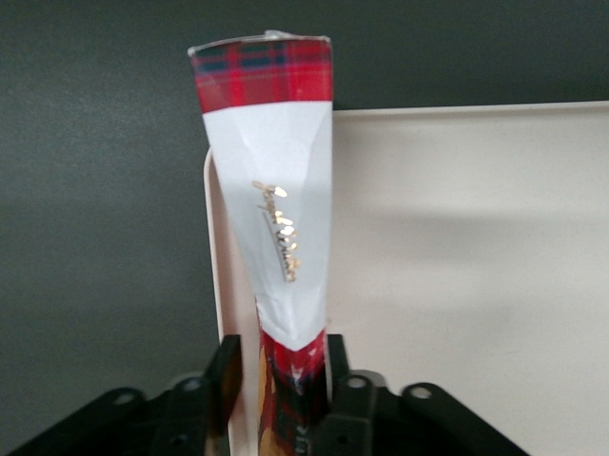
EE-frame vertical error the red cookie box seen at [274, 218] (inches)	up 2.6
vertical gripper jog to the tray seen at [456, 285] in wrist frame (inches)	up 0.2
fingertip plane to the tray seen at [456, 285] (inches)	3.1
